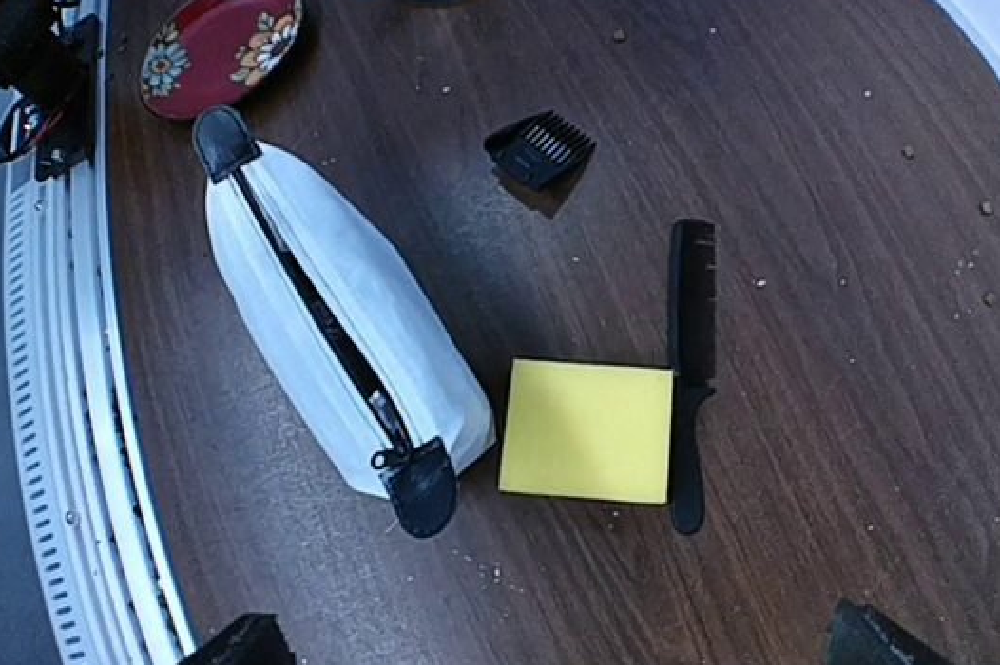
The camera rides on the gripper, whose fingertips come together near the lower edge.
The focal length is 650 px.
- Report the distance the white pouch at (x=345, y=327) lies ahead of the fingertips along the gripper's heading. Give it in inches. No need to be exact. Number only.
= 8
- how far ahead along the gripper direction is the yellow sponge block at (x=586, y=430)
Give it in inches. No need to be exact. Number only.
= 8
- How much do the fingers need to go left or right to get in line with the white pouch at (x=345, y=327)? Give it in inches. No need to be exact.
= 4 left
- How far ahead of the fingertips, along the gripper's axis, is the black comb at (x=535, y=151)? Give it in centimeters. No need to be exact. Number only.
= 35
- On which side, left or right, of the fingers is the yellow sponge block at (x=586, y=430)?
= right
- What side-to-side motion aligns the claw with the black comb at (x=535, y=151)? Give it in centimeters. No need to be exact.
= 1 left
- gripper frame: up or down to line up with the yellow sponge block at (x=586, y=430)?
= down
